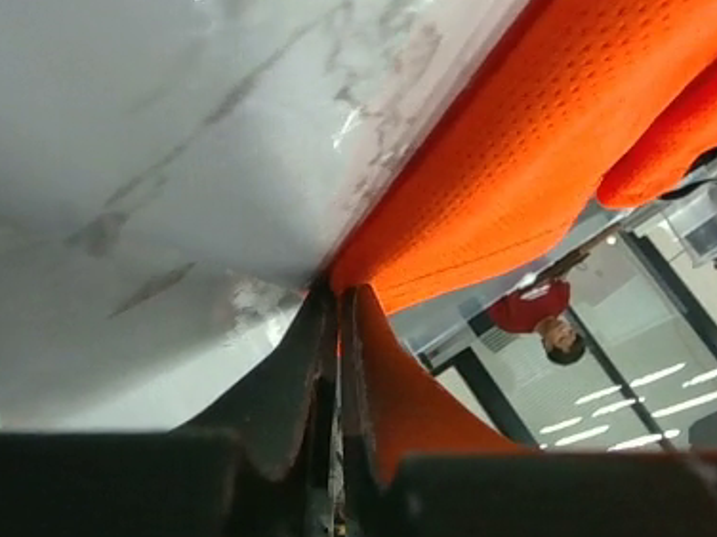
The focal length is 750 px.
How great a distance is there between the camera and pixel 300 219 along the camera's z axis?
3.76 inches

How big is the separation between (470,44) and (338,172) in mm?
22

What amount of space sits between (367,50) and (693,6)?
45 millimetres

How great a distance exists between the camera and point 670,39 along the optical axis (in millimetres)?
89

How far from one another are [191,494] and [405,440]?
45 millimetres

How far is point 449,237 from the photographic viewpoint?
12.7 centimetres

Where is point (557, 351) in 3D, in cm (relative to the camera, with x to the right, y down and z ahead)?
(100.3, 41.2, 383.4)

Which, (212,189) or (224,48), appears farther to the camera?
(212,189)

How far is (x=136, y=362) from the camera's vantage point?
11.0 centimetres

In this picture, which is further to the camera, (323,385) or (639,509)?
(323,385)

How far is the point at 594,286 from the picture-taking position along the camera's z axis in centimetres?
393.0

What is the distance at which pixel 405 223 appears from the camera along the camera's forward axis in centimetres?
11.8

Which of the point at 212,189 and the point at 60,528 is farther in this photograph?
the point at 212,189

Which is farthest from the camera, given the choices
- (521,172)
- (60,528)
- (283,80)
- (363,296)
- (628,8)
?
(363,296)

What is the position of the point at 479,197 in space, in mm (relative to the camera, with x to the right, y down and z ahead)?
(18, -11, 113)

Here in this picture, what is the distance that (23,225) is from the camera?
5.3 centimetres

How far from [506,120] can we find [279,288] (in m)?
0.048

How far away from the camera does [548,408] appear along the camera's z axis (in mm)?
3797

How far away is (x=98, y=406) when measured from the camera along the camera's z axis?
12.0cm

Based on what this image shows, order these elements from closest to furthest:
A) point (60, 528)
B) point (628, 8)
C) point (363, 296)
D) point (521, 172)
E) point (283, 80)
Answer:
point (60, 528) < point (283, 80) < point (628, 8) < point (521, 172) < point (363, 296)

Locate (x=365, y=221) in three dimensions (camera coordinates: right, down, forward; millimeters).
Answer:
(1, -8, 120)

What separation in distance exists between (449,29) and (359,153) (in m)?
0.021
